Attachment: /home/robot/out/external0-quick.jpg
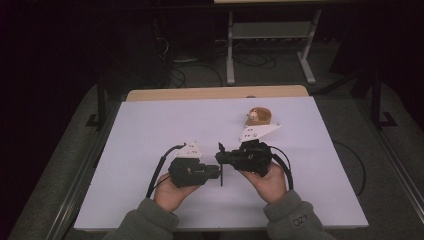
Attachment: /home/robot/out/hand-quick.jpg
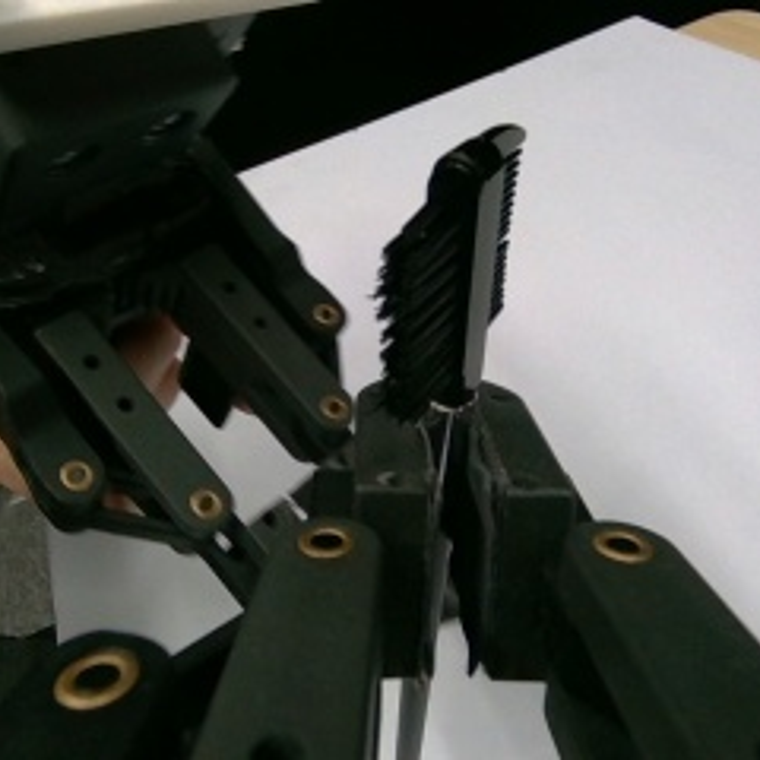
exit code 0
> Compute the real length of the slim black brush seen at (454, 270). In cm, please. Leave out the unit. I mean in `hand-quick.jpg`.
3.3
